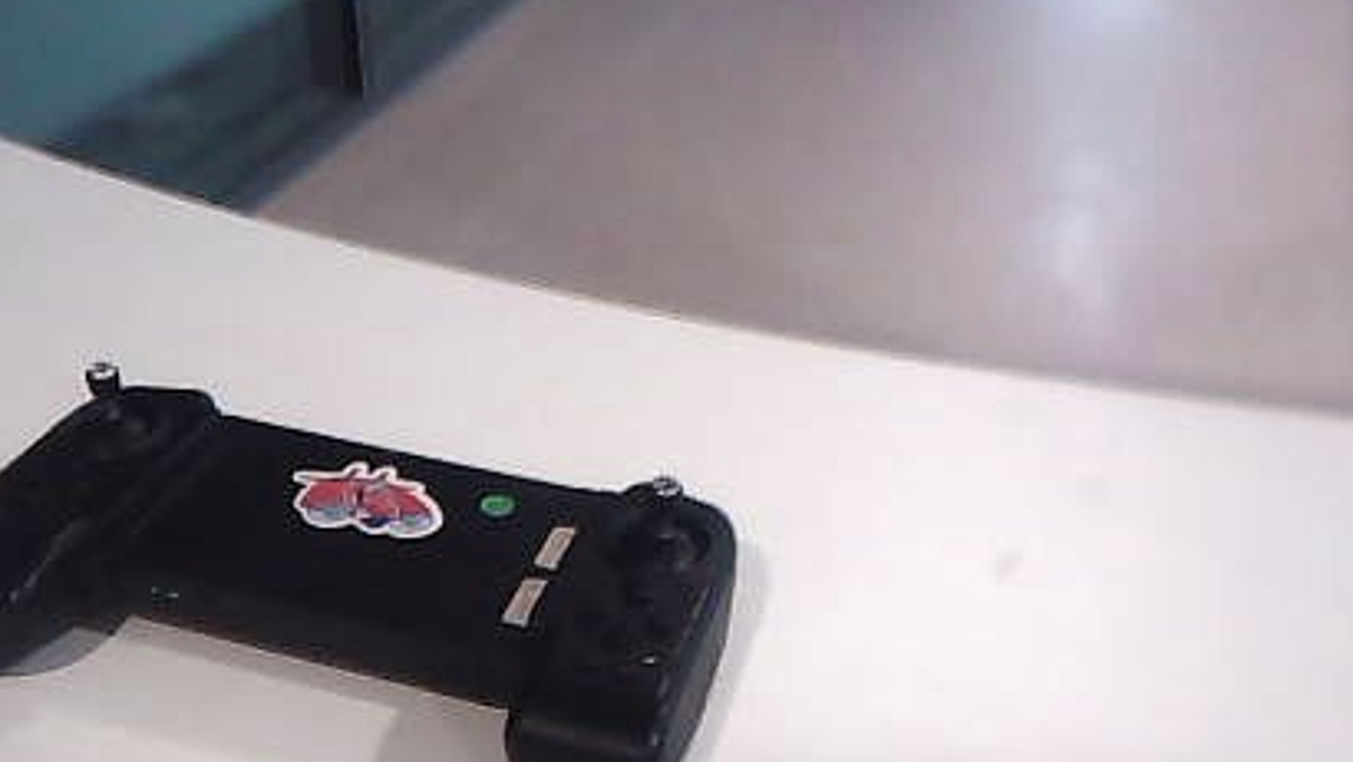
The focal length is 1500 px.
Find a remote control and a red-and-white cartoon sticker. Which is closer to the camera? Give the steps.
Remote control: at (556, 605), depth ≈ 39.8 cm
Red-and-white cartoon sticker: at (358, 493), depth ≈ 45.1 cm
Compare the depths: 39.8 < 45.1
Closer to the camera: remote control
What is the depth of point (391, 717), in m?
0.415
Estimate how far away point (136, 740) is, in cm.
40.8
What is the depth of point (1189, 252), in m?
2.289
